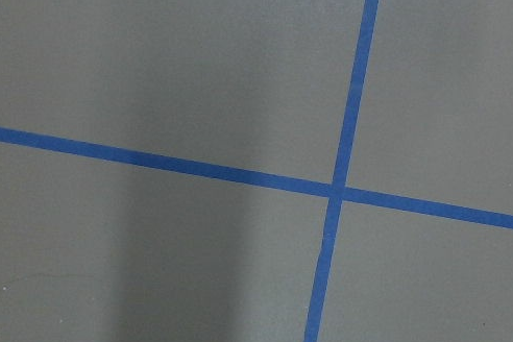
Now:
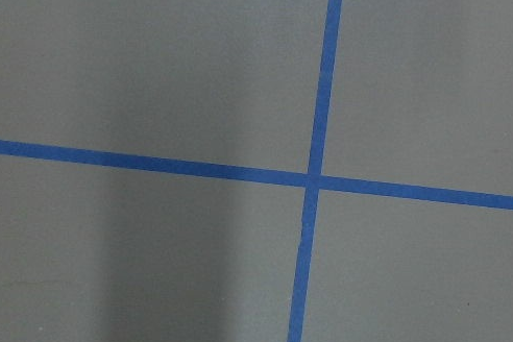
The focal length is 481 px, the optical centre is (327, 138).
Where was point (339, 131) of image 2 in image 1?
[365, 144]
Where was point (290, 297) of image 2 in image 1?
[307, 306]
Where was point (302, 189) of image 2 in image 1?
[326, 199]
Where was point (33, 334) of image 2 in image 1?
[52, 326]
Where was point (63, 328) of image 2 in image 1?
[81, 323]
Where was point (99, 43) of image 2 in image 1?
[134, 43]
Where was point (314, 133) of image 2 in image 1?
[340, 145]
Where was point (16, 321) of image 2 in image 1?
[35, 313]
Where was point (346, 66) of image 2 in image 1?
[376, 80]
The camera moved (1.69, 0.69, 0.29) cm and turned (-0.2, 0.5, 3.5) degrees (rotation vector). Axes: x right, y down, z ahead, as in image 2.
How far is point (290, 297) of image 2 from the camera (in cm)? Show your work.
Match in image 1: (307, 306)
Lens distortion: small
Without the rotation = (307, 306) rotated by (0.2, -0.5, -3.5) degrees = (313, 305)
Parallax in x = 313 − 290 = 23 px
Pixels from centre = 313 − 327 = -14 px
Depth = (focal length × move right − pixels from centre × move ahead) / parallax = (481 × 1.69 − (-14) × 0.29) / 23 = (812.89 − (-4.06)) / 23 = 816.95 / 23 = 35.5 cm
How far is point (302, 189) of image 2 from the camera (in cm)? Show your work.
Match in image 1: (326, 199)
Lens distortion: small
Without the rotation = (326, 199) rotated by (0.2, -0.5, -3.5) degrees = (325, 197)
Parallax in x = 325 − 302 = 23 px
Pixels from centre = 325 − 327 = -2 px
Depth = (focal length × move right − pixels from centre × move ahead) / parallax = (481 × 1.69 − (-2) × 0.29) / 23 = (812.89 − (-0.58)) / 23 = 813.47 / 23 = 35.4 cm
